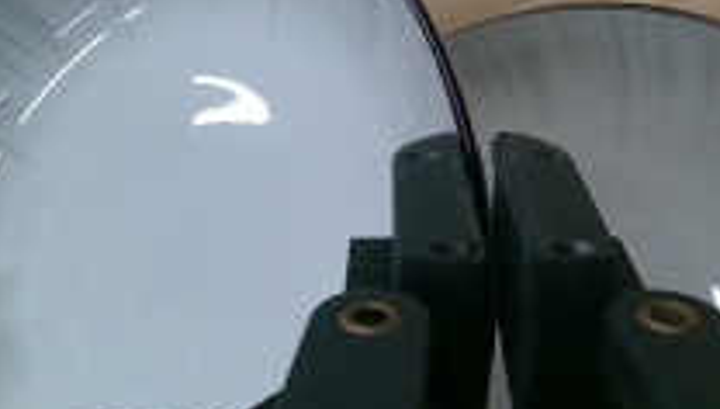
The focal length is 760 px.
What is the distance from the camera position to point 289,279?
161 mm

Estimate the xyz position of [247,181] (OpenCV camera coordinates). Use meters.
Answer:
(-0.025, -0.005, 0.172)

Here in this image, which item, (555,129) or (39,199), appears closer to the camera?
(555,129)

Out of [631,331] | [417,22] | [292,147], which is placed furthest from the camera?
[292,147]

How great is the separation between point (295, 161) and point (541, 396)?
98mm

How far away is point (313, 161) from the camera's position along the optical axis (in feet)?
0.53

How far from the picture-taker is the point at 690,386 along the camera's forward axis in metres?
0.06

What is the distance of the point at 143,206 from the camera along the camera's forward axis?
0.19 m

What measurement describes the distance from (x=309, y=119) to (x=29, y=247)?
8.7 cm

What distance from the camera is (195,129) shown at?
0.593 feet

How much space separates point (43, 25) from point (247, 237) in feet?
0.26

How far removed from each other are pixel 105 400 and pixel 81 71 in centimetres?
8.1

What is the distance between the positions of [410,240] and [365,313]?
0.034 ft

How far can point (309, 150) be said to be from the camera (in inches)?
6.41

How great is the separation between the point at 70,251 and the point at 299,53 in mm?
80

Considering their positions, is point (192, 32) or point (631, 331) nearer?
point (631, 331)

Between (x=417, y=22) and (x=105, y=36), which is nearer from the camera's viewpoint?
(x=417, y=22)

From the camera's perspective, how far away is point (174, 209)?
182mm

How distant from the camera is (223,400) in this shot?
0.16 metres

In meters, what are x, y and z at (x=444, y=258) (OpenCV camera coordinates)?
(0.009, 0.005, 0.077)

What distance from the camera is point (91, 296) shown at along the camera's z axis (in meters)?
0.19

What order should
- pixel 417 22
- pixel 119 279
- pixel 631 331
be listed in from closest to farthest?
pixel 631 331
pixel 417 22
pixel 119 279

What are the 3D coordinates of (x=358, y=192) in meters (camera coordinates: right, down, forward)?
(0.000, -0.003, 0.150)
